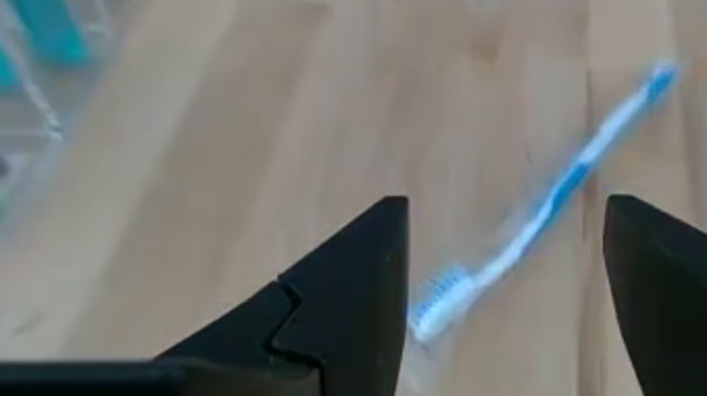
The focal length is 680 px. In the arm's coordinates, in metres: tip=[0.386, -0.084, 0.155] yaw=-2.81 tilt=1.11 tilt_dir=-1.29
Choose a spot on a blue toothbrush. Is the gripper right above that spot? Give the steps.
Blue toothbrush: pixel (551, 209)
Where the gripper would land: below the picture
Error right in the picture ≈ 0.052 m
Error up in the picture ≈ 0.101 m
Picture right, in the arm's axes = (cos(yaw), sin(yaw)) = (cos(-2.81), sin(-2.81)) = (-0.946, -0.326)
Picture up, in the arm's axes = (-sin(yaw), cos(yaw)) = (0.326, -0.946)
Move = error right × picture right + error up × picture up = 0.052 × (-0.946, -0.326) + 0.101 × (0.326, -0.946) = (-0.016, -0.112) m
New position = tip + move = (0.386, -0.084) + (-0.016, -0.112) = (0.370, -0.196) m
Length of the move = √((-0.016)² + (-0.112)²) = 0.113 m
Lined up (within 0.02 m)? 0.113 ≥ 0.02, so no
